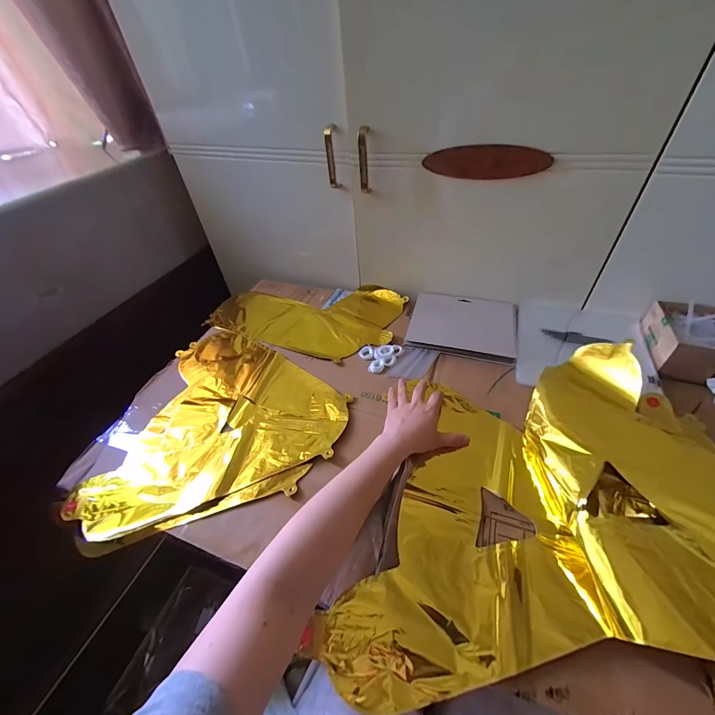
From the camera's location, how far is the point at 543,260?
25.16 inches

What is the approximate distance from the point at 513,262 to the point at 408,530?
0.54 meters

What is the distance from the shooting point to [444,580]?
14.33 inches

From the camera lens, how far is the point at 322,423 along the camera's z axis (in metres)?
0.51

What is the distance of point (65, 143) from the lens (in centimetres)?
111.0

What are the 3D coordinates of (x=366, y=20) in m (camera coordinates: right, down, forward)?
(0.014, -0.515, 0.501)

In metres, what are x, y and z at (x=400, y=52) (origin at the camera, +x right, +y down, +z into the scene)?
(0.071, -0.509, 0.547)

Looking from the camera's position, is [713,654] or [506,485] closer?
[713,654]

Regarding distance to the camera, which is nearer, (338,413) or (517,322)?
(338,413)

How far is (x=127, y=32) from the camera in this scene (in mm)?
1286

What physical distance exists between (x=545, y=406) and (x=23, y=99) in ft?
5.83

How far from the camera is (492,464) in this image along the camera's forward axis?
44.6 centimetres

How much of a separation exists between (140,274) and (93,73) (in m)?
0.49

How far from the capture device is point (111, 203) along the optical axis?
796 mm

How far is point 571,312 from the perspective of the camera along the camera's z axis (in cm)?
65.6

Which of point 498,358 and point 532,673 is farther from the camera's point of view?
point 498,358

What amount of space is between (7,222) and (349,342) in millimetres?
655

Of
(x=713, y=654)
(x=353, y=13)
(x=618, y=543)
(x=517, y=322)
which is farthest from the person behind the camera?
(x=517, y=322)

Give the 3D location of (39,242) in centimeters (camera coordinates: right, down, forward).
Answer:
(-63.7, -23.0, 65.7)

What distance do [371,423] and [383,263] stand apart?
389mm

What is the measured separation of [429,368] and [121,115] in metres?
1.01

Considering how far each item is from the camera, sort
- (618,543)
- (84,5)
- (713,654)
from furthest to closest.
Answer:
(84,5), (618,543), (713,654)

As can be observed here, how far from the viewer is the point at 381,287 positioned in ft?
2.55
